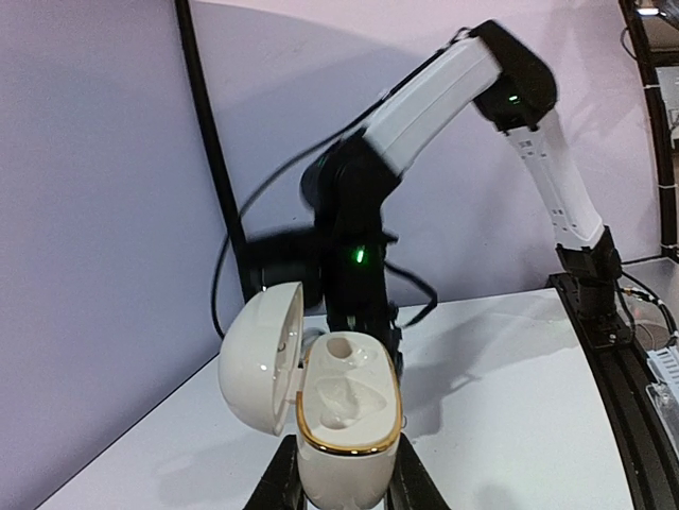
nearest pick (the white charging case near x=347, y=440, point x=308, y=269): the white charging case near x=347, y=440
nearest pick (point x=332, y=296, point x=646, y=194): point x=332, y=296
nearest pick (point x=105, y=224, point x=27, y=194): point x=27, y=194
point x=646, y=194–point x=639, y=170 distance: 54 millimeters
